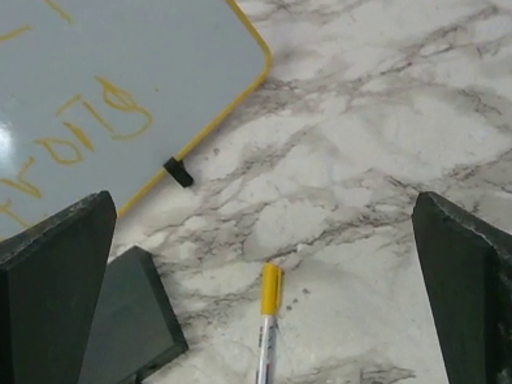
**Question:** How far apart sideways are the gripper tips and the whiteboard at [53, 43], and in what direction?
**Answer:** 0.174 meters to the left.

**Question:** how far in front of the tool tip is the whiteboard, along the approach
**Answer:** 0.237 meters.

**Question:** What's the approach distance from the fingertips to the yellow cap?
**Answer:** 0.104 meters.

